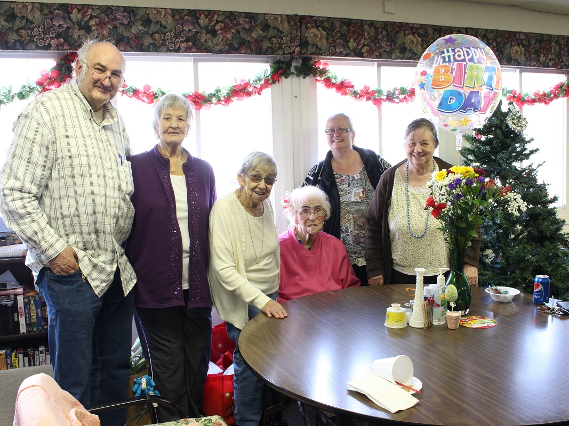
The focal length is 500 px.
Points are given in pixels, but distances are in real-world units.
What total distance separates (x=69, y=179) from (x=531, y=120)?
4.25 m

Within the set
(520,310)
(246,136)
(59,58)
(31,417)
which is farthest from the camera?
(246,136)

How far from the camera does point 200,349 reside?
243 cm

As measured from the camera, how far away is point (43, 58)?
3.22 meters

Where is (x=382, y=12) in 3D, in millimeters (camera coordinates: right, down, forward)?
(767, -1576, 3911)

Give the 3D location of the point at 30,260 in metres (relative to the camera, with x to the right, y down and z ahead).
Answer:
(-1.02, 0.19, 2.03)

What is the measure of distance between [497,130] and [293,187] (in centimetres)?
157

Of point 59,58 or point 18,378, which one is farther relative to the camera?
point 59,58

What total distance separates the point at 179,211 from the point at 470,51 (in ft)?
6.78

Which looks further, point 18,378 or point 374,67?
point 374,67

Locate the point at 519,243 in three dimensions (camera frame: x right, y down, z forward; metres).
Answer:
(1.66, 0.21, 3.51)

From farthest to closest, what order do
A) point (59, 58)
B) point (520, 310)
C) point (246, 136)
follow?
1. point (246, 136)
2. point (59, 58)
3. point (520, 310)

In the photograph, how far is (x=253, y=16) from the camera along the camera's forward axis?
3.40 meters

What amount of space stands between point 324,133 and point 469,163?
114 centimetres

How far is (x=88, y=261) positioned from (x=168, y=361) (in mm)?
651

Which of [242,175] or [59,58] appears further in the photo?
[59,58]

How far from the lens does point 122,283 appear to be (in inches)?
83.9

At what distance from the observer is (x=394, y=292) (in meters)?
2.40

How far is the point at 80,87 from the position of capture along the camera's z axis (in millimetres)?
2074

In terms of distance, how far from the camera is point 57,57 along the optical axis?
318 cm

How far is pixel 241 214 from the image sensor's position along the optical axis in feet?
7.68

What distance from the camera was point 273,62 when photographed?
3.59m

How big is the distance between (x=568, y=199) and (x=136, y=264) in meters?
4.31
